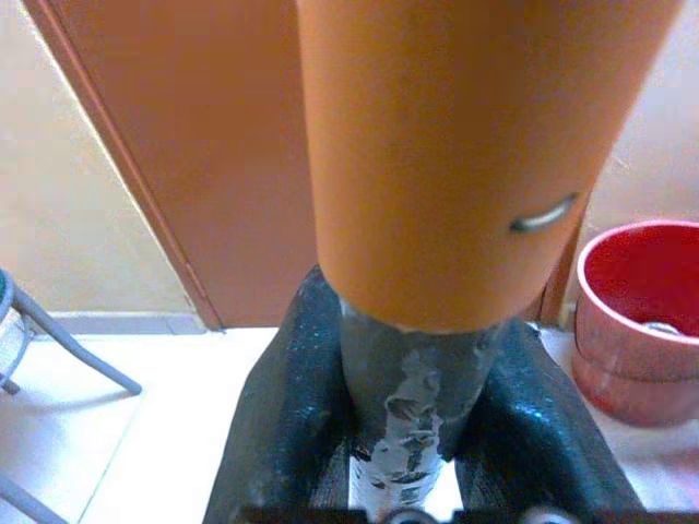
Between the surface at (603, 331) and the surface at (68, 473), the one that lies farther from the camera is the surface at (68, 473).
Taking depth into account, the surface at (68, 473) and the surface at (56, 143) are 64.5 centimeters apart.
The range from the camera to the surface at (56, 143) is 80.0 centimeters.
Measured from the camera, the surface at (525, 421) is 5.8 centimeters away.
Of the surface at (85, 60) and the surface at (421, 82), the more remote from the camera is the surface at (85, 60).
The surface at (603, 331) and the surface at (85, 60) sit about 91.6 centimeters from each other.
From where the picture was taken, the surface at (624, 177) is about 72.6 centimeters away.
